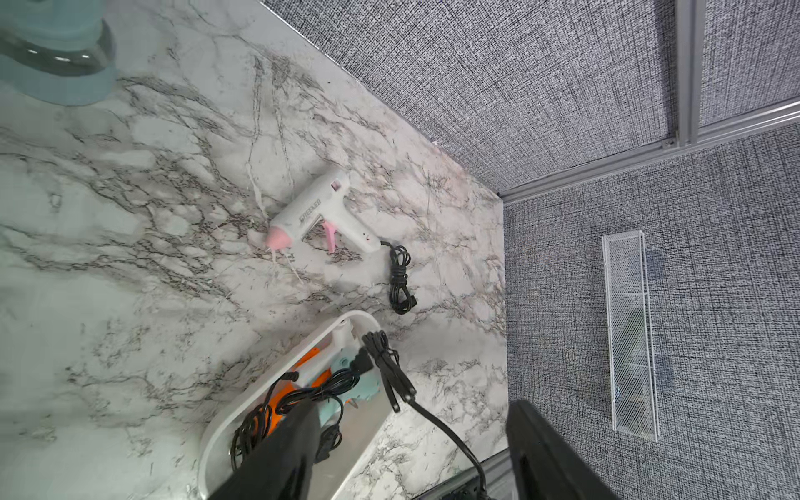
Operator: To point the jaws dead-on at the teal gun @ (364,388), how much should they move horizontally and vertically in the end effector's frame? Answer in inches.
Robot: left: 2.4 and down: 9.7
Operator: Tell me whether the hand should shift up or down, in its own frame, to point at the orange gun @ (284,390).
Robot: down
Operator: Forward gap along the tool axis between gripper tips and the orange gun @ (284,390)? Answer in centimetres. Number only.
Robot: 16.0
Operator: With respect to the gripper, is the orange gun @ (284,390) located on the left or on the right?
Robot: left
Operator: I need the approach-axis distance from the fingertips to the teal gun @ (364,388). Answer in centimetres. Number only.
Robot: 20.8
